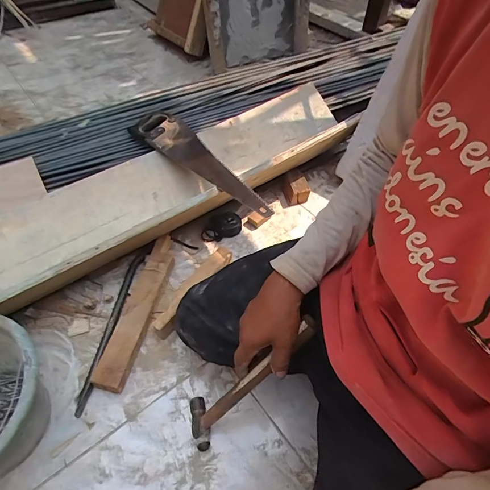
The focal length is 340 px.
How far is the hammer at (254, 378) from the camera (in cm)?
50.6
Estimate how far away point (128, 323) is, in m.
0.677
